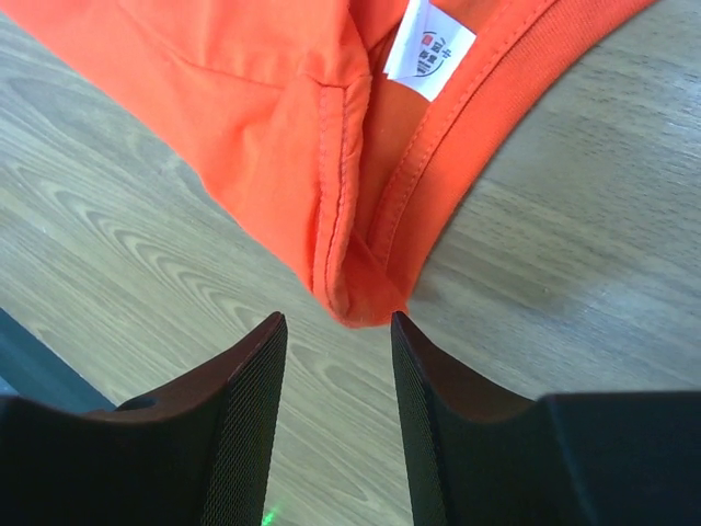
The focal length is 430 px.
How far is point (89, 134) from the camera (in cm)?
26.5
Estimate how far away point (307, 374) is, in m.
0.244
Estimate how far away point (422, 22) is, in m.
0.136
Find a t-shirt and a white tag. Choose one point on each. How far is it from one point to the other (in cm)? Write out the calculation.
T-shirt: at (334, 163), depth: about 14.8 cm
White tag: at (432, 43), depth: about 14.2 cm
Gap in the image plane: about 5.0 cm
Depth gap = 14.8 - 14.2 = 0.6 cm
Straight-line distance = sqrt(gap in the image plane^2 + depth gap^2) = sqrt(5.0^2 + 0.6^2) = 5.0 cm
